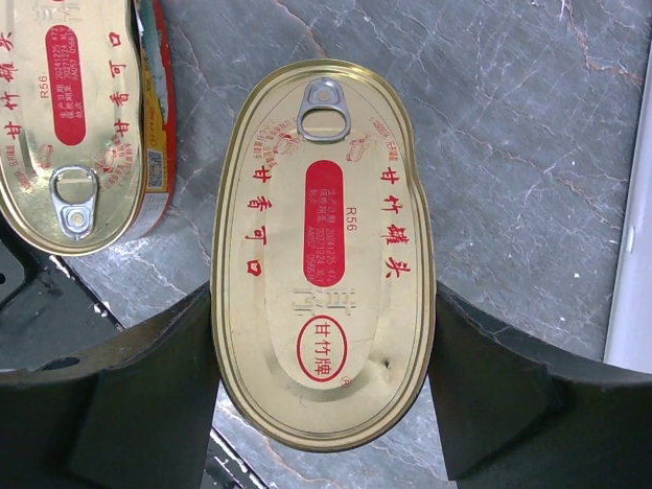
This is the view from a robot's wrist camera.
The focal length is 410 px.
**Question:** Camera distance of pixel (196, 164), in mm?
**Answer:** ~218mm

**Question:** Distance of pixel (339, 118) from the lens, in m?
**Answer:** ~0.141m

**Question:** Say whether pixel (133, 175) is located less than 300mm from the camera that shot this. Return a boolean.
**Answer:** true

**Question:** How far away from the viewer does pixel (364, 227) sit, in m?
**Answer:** ~0.132m

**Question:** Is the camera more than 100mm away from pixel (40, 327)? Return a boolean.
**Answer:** true

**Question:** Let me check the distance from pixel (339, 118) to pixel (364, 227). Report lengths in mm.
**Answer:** ~40mm

